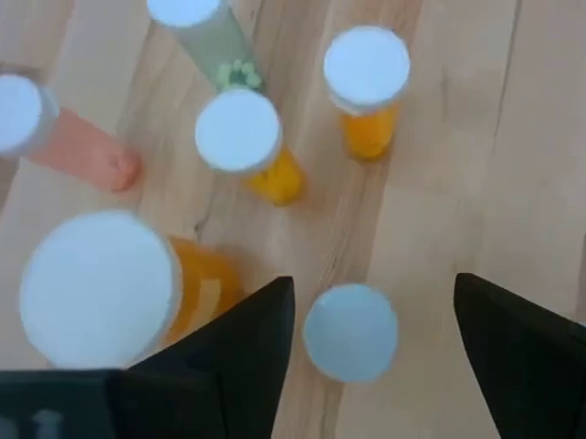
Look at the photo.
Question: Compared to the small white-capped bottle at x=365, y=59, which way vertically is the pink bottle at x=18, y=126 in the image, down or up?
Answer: Down

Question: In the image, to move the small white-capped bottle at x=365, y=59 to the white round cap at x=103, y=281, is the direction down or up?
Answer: Down

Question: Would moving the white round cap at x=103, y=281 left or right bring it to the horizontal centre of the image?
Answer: Right

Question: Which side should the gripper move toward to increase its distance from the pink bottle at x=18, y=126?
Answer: Right

